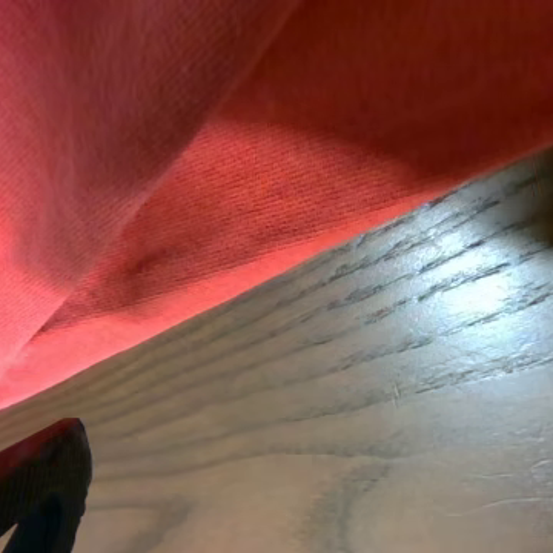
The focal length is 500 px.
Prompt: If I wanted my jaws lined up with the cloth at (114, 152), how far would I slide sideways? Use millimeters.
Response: 40 mm to the left

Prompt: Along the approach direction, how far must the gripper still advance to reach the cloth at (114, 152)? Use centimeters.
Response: 2.0 cm

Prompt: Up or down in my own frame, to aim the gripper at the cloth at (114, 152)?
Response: up

